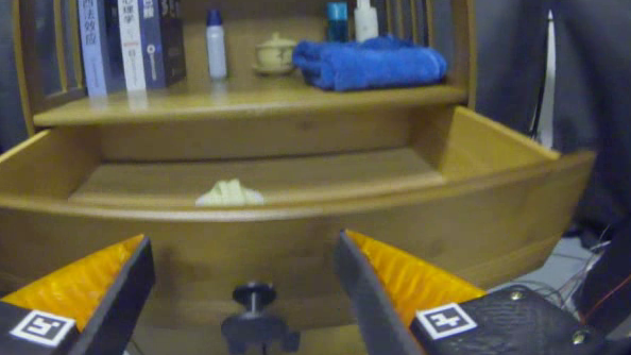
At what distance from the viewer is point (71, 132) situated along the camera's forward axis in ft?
1.238

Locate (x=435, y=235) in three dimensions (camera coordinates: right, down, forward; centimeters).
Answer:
(7.1, 4.1, 19.6)

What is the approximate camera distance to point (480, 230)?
20.5cm

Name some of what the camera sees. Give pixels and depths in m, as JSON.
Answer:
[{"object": "folded blue towel", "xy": [369, 62], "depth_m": 0.399}, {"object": "small bottle", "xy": [216, 45], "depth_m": 0.542}, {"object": "drawer", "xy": [259, 223], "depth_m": 0.168}, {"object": "pump bottle", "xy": [364, 12], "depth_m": 0.575}, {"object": "worktop", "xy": [249, 104], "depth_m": 0.354}, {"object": "little pot", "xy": [275, 53], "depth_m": 0.554}]

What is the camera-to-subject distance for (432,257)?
0.207m

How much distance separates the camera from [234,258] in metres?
0.177

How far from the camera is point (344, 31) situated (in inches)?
23.57

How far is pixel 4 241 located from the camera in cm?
15.6

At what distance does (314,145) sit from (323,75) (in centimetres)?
14.9

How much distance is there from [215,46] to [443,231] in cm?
51.8

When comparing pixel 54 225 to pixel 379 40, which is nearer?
pixel 54 225

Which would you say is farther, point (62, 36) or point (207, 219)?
point (62, 36)

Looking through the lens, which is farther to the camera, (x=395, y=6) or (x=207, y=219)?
(x=395, y=6)

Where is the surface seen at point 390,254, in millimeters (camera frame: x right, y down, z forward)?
(31, 36, 136)

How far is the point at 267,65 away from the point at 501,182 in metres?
0.483

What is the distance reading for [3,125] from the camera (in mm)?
536

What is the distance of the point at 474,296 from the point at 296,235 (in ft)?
0.321

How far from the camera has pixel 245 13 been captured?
613mm
